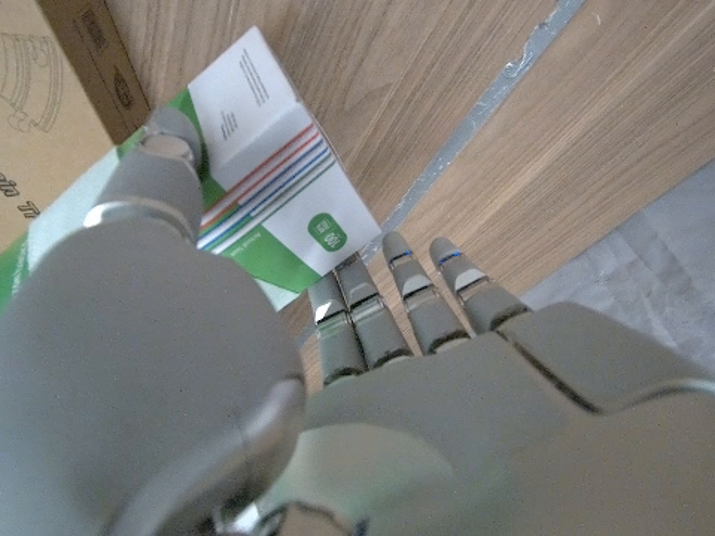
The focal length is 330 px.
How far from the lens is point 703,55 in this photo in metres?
0.278

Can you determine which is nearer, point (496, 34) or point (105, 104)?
point (105, 104)

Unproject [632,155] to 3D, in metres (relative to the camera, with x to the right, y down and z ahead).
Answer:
(0.274, -0.103, 0.340)

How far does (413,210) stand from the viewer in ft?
1.140

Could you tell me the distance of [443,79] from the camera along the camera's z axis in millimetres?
258

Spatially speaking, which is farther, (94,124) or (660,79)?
(660,79)

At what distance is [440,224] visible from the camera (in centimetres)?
36.7

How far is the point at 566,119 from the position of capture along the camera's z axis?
0.299m

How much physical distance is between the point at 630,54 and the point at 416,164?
6.97 inches

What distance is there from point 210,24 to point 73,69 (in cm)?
9.3

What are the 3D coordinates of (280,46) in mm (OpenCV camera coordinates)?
(-52, -137, 226)

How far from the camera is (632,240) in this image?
0.403 meters

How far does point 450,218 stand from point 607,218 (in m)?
0.198

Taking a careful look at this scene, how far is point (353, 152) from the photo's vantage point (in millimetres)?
291

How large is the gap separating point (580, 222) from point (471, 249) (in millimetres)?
128

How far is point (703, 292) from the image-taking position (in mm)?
332

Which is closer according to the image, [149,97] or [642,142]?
[149,97]

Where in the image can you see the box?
(271, 166)
